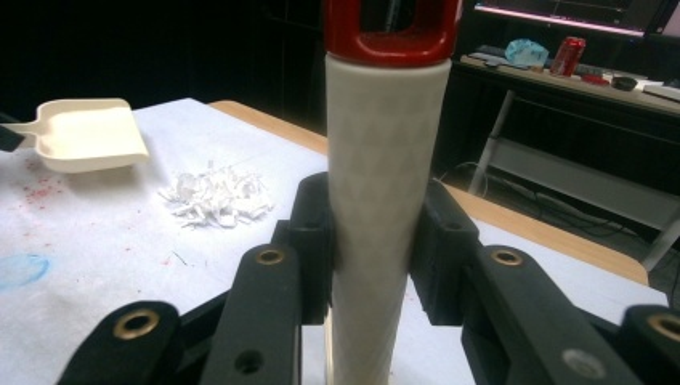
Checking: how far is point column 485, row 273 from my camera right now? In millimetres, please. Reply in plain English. The range from the camera to point column 485, row 273 is 68 millimetres.
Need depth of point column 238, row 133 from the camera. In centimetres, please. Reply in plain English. Looking through the camera, point column 238, row 133 is about 58.3 centimetres away.
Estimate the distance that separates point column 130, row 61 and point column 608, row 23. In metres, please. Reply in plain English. The distance separating point column 130, row 61 and point column 608, row 23 is roughly 1.648 metres.
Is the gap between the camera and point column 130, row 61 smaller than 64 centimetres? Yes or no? no
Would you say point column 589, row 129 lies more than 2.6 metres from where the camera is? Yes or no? no
